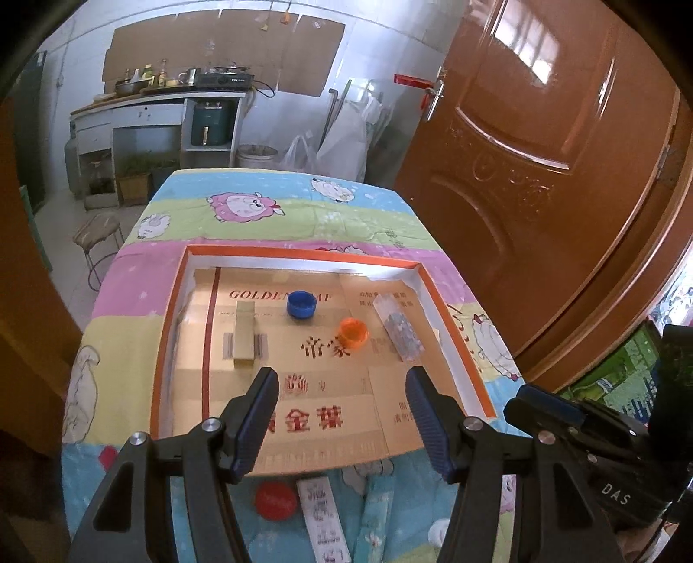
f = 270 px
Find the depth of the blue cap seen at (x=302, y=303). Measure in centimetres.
27.4cm
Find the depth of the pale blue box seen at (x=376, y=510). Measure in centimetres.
15.6cm
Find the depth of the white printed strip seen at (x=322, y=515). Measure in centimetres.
14.7cm
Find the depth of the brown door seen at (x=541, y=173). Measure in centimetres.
45.1cm
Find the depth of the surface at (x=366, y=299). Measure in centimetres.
31.7cm
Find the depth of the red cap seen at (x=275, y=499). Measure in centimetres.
14.4cm
